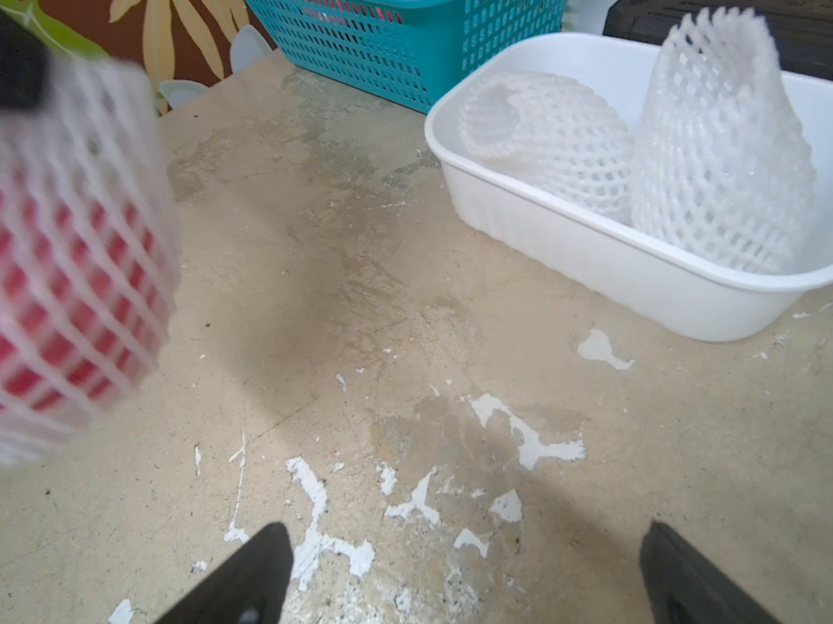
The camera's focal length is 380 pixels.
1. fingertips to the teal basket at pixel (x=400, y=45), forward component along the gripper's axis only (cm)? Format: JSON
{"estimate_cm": 31.7}
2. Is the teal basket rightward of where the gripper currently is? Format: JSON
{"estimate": false}
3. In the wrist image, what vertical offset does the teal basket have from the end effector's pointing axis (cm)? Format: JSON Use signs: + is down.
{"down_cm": -14.4}
